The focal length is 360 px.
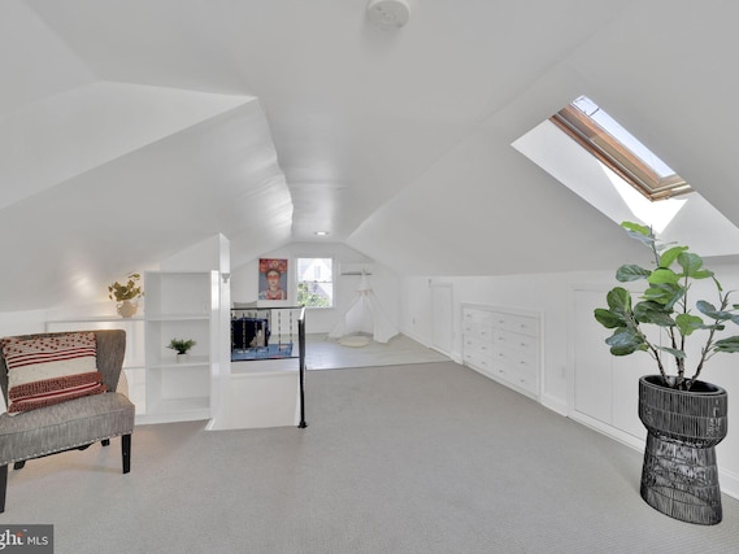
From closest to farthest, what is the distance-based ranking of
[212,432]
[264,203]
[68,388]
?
[68,388] → [212,432] → [264,203]

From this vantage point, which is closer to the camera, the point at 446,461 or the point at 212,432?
the point at 446,461

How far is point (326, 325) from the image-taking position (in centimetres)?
884

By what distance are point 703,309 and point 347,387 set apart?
348 centimetres

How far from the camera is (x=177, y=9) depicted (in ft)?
3.84

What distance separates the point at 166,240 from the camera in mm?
3257

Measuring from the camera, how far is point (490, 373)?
4691mm

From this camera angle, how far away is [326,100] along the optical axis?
1.80 meters

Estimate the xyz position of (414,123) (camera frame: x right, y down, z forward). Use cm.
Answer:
(27, -89, 207)

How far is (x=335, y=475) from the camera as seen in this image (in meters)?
2.36

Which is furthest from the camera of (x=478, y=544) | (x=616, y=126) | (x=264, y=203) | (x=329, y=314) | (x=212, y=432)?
(x=329, y=314)

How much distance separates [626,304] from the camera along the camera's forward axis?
198 cm

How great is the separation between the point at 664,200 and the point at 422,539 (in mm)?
2492

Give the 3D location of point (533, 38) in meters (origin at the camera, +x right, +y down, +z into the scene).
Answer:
(0.62, -0.90, 1.34)

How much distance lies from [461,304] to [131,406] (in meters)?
4.28

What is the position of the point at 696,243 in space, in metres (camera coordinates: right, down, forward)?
(2.01, -0.21, 2.14)

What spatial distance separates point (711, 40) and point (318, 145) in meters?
1.94

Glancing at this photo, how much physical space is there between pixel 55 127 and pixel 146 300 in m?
2.34

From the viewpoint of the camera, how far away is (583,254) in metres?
2.94

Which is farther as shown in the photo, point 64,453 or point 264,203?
point 264,203

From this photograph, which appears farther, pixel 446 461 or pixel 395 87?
pixel 446 461

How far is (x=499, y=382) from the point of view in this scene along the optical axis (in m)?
4.47

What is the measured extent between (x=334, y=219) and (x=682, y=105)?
4217 millimetres
